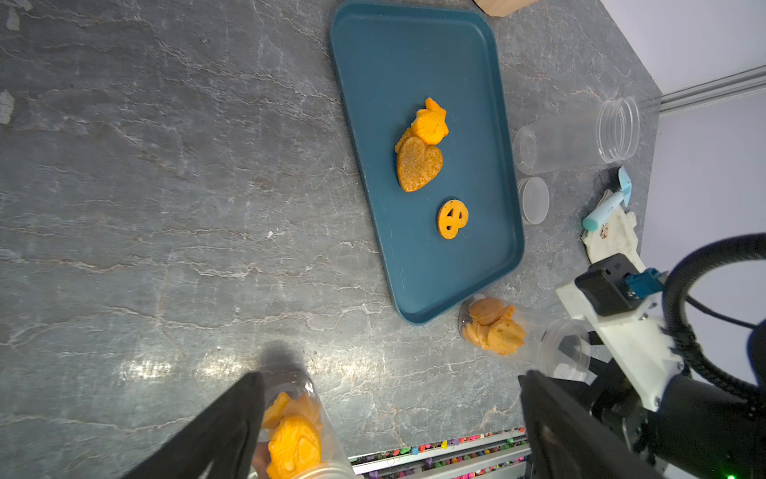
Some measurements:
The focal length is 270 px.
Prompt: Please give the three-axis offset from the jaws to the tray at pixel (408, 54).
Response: 2.4 centimetres to the right, 12.1 centimetres up and 27.2 centimetres forward to get there.

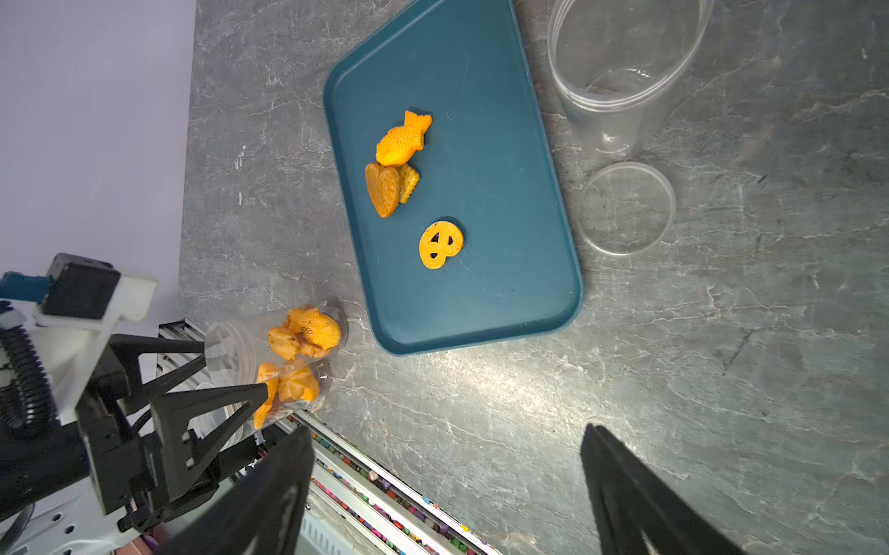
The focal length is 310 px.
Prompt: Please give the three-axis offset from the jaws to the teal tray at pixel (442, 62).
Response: 0.7 centimetres to the left, 12.0 centimetres up and 28.6 centimetres forward to get there.

